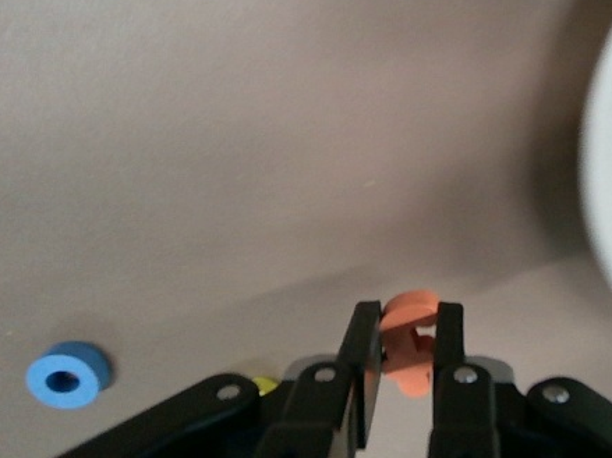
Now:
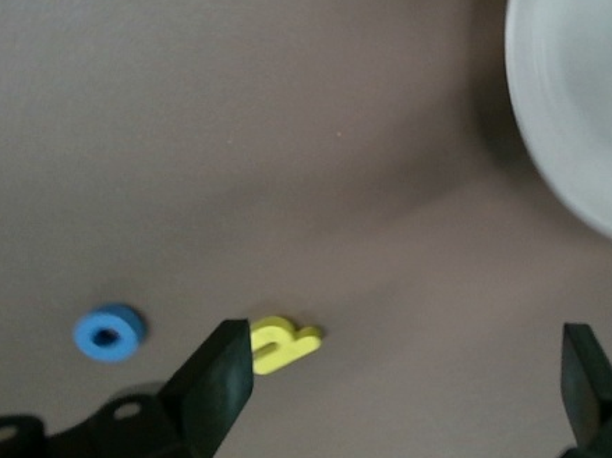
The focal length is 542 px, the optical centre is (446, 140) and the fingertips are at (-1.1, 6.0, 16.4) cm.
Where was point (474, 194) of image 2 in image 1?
[516, 269]
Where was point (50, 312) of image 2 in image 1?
[3, 343]
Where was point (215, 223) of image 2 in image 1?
[212, 266]
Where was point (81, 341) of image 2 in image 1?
[33, 382]
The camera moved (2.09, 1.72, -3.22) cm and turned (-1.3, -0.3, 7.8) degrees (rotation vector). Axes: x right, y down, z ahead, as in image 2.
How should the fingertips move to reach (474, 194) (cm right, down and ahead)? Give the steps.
Match in image 1: (516, 269)
Lens distortion: small
With the camera's turn undone = (516, 269) rotated by (1.3, 0.3, -7.8) degrees = (534, 245)
Disparity in x = 534 − 474 = 60 px
Pixels from centre = 534 − 446 = 88 px
Depth = (focal length × move right − pixels from centre × move ahead) ÷ disparity = (542 × 2.09 − 88 × (-3.22)) ÷ 60 = (1132.78 − (-283.36)) ÷ 60 = 1416.14 ÷ 60 = 23.6 cm
Right of the camera = (x − centre x) × depth ÷ focal length = (474 − 446) × 23.6 ÷ 542 = 1.2 cm
Down from the camera = (y − centre y) × depth ÷ focal length = (194 − 140) × 23.6 ÷ 542 = 2.4 cm
From the fingertips = (right, down, depth) − fingertips = (1.2, 2.4, 23.6) − (-1.1, 6.0, 16.4) = (2.3, -3.6, 7.2) cm
Would the fingertips close on that exact spot? no
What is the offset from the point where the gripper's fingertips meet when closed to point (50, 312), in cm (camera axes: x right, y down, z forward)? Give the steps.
Match in image 1: (3, 343)
Lens distortion: small
With the camera's turn undone = (3, 343) rotated by (1.3, 0.3, -7.8) degrees = (42, 385)
Disparity in y = 385 − 312 = 73 px
Pixels from centre = 385 − 140 = 245 px
Depth = (focal length × move down − pixels from centre × move ahead) ÷ disparity = (542 × 1.72 − 245 × (-3.22)) ÷ 73 = (932.24 − (-788.9)) ÷ 73 = 1721.14 ÷ 73 = 23.6 cm
Right of the camera ≈ -17.5 cm
Down from the camera ≈ 7.6 cm
From the fingertips = (right, down, depth) − fingertips = (-17.5, 7.6, 23.6) − (-1.1, 6.0, 16.4) = (-16.4, 1.6, 7.2) cm
Would the fingertips close on that exact spot? no
